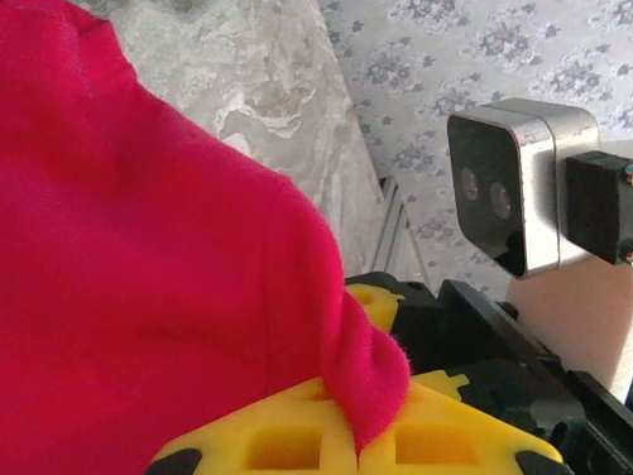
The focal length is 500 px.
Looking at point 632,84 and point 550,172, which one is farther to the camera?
point 632,84

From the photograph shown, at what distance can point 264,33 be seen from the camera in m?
0.365

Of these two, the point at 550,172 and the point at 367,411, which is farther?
the point at 550,172

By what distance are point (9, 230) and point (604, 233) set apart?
0.177 meters

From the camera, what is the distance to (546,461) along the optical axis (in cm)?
6.0

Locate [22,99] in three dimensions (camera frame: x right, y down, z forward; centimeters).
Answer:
(-10.1, -4.8, 17.4)

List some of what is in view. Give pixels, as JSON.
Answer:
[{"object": "red cloth", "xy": [91, 288]}]

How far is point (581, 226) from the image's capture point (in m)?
0.119

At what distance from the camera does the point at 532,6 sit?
0.462 meters

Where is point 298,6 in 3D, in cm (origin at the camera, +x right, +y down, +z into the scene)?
(-1.5, -20.1, 42.4)

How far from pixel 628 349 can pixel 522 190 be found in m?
0.060

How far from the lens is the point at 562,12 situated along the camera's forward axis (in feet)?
1.502

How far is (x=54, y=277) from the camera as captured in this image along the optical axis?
17.2 centimetres

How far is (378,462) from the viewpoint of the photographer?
61mm

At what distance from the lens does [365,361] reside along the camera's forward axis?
0.270 feet

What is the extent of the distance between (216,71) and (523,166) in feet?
0.771

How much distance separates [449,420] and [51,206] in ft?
0.515

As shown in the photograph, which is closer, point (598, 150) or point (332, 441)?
point (332, 441)
